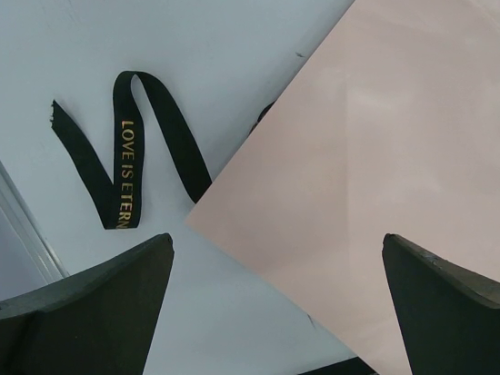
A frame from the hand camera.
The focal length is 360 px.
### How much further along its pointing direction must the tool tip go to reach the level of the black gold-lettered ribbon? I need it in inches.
4.4 in.

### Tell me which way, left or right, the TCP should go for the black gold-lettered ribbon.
Left.

